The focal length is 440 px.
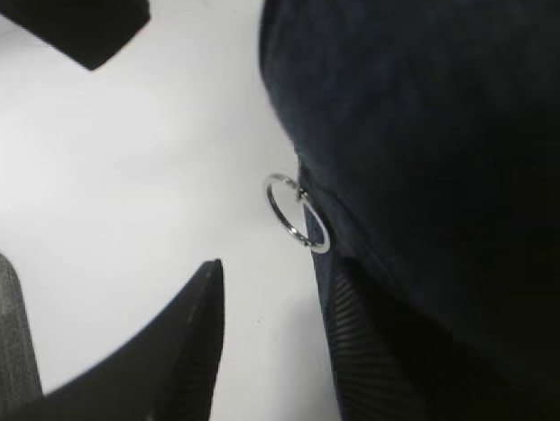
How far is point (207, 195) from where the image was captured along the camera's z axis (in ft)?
0.784

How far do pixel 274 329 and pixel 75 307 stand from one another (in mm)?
99

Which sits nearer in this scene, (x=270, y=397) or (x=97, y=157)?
(x=270, y=397)

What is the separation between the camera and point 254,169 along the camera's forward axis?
0.243 meters

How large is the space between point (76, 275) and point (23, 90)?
144 mm

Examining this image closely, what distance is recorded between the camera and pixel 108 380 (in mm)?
68

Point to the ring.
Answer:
[297,213]

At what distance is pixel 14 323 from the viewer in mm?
218

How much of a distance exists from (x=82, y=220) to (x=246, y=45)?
0.150 metres

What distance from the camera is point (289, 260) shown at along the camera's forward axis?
21.6 centimetres

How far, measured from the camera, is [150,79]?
284 mm

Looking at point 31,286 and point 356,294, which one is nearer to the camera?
point 356,294

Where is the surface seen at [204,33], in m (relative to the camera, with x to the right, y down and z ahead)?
(-0.051, -0.120, 0.298)

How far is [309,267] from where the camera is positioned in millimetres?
213

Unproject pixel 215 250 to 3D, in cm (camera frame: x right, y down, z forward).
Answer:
(-3.3, 2.0, 22.3)

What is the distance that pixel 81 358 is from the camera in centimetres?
20.7

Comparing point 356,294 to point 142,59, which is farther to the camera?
point 142,59

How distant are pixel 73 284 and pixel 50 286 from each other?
0.48 inches
